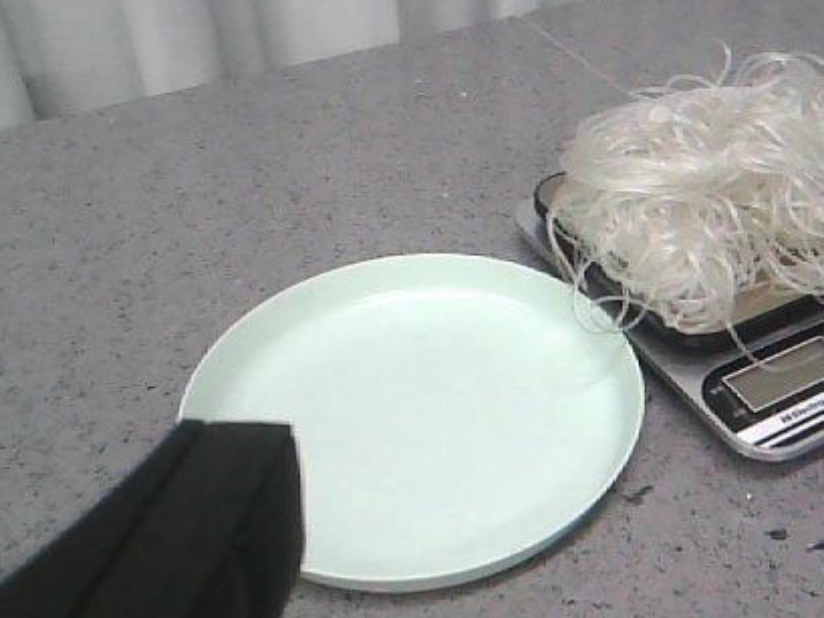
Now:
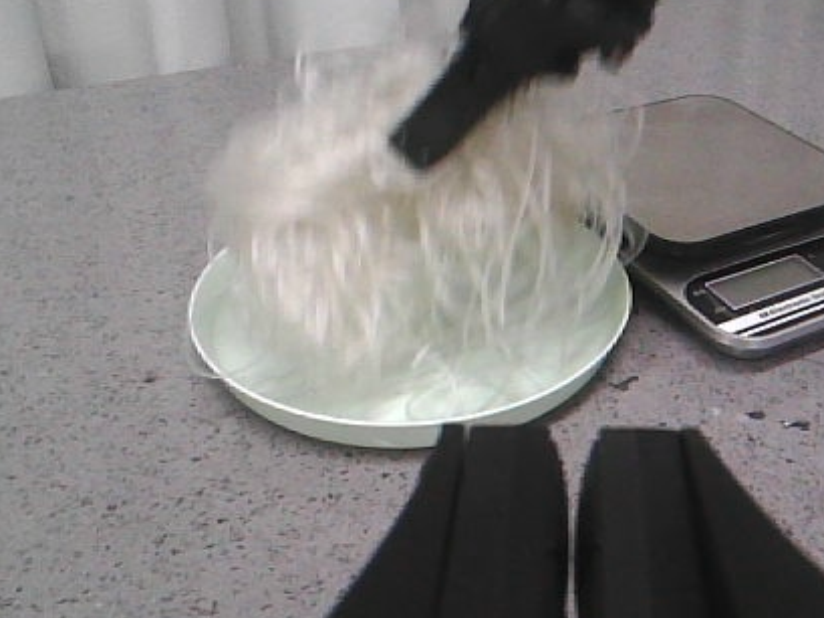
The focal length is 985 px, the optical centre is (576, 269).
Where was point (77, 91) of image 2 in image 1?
[62, 119]
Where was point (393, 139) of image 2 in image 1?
moved
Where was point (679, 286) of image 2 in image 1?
[695, 382]
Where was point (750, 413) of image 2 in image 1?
[771, 532]
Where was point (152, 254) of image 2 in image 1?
[142, 335]
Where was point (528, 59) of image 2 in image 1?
moved
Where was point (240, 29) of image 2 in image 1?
[230, 38]
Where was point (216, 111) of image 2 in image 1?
[207, 141]
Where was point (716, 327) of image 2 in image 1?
[735, 436]
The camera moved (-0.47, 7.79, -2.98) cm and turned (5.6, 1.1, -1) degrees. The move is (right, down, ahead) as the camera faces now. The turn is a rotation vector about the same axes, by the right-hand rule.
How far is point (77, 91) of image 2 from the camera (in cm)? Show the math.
In image 1: (62, 119)
Lens distortion: small
Corrected for the turn = (62, 119) rotated by (-5.6, -1.1, 1) degrees = (45, 206)
Disparity in y = 206 - 91 = 115 px
Pixels from centre = 206 - 269 = -63 px
Depth = (focal length * move down - pixels from centre * move ahead) / disparity = (985 * 7.79 - (-63) * (-2.98)) / 115 = (7673.15 - 187.74) / 115 = 7485.41 / 115 = 65.1 cm
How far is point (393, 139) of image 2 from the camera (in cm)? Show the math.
In image 1: it moved, so can't triangulate
Estimated depth: about 34.5 cm
